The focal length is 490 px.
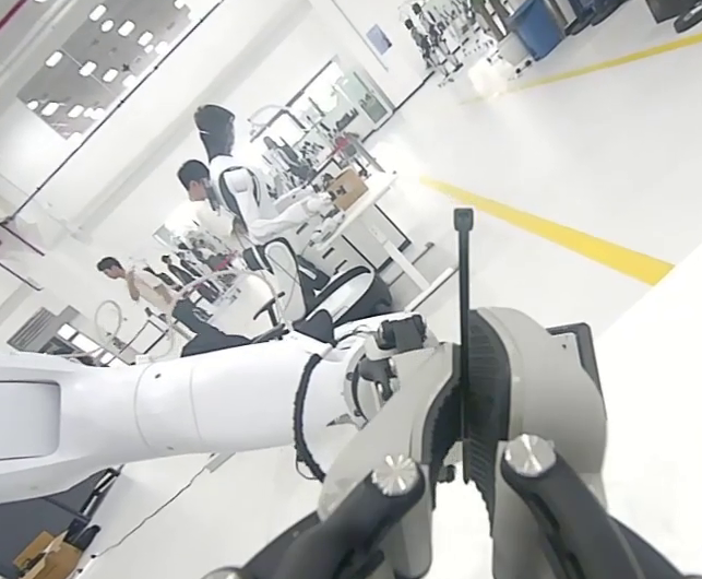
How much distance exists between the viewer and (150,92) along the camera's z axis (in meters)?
6.30

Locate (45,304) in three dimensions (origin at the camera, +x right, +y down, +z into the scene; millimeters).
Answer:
(-3345, 245, 6538)

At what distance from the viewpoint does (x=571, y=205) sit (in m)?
2.36

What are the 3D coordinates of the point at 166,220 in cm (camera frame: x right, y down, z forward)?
(-203.0, -75.0, 644.5)

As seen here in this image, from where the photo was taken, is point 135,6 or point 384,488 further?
point 135,6

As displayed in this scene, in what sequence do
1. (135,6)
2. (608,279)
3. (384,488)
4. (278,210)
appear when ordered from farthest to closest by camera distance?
1. (135,6)
2. (278,210)
3. (608,279)
4. (384,488)

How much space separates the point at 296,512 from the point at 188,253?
154.35 inches

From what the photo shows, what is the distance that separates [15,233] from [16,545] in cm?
347.6

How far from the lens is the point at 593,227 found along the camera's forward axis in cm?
204.9

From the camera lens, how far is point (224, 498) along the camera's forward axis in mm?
3073

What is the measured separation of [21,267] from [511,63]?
19.370 ft

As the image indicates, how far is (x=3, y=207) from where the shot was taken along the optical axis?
654.6cm

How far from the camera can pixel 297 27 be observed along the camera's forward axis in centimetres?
615.5

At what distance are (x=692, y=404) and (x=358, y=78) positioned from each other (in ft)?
21.00

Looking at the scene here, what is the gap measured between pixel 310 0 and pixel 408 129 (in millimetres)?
1729

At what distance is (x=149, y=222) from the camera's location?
6.45 meters

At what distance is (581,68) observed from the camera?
3.90 m

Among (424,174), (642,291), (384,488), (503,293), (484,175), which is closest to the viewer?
(384,488)

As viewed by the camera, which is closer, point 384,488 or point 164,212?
point 384,488

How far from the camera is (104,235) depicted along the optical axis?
21.271 ft

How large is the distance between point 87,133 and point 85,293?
178.2 cm

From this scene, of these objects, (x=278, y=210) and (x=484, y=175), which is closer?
(x=278, y=210)

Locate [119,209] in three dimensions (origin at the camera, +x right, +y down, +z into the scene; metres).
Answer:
(-2.507, -0.851, 6.450)
